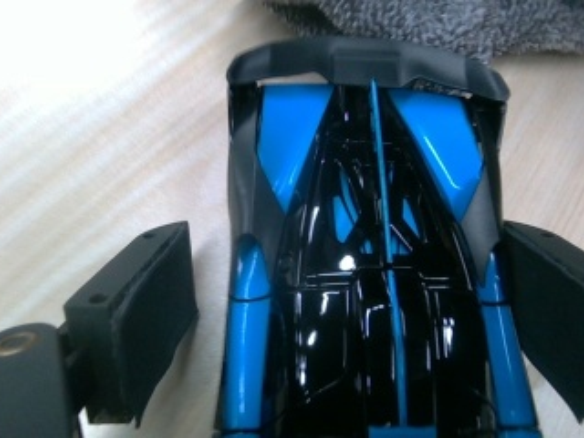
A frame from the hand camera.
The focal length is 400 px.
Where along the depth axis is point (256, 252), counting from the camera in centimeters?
approximately 7.6 centimeters
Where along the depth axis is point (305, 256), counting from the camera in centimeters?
approximately 7.6 centimeters
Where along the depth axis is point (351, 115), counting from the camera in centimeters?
approximately 8.5 centimeters
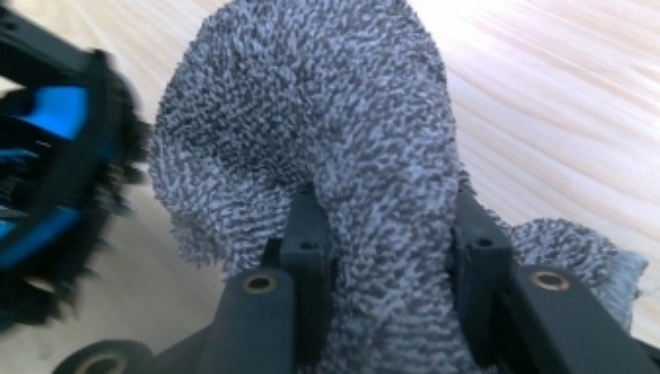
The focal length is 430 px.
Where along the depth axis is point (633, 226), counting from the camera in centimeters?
approximately 16.7 centimeters
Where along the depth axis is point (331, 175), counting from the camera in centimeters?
approximately 8.7 centimeters
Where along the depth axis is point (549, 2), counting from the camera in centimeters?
approximately 23.1 centimeters
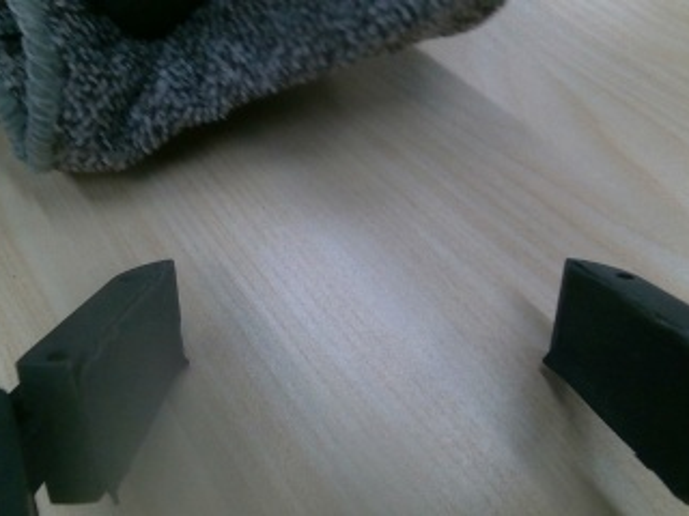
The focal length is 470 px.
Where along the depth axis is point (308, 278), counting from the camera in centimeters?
approximately 11.1 centimeters
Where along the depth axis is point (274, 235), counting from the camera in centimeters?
approximately 11.7 centimeters
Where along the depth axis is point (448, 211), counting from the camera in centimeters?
approximately 12.1 centimeters
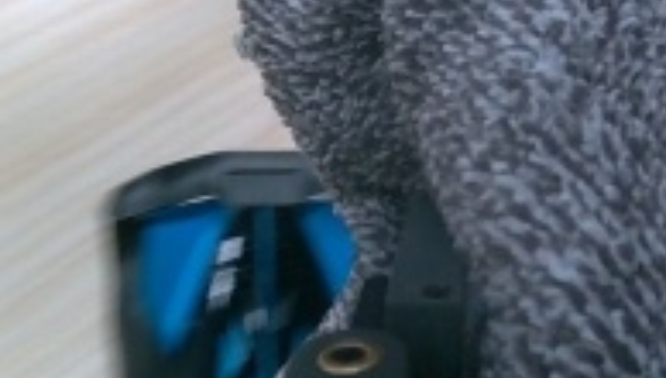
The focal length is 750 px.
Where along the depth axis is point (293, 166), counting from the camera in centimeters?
approximately 18.7 centimeters
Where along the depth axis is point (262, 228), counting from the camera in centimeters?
approximately 18.2 centimeters
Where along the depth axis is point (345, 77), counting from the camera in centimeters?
approximately 9.5 centimeters
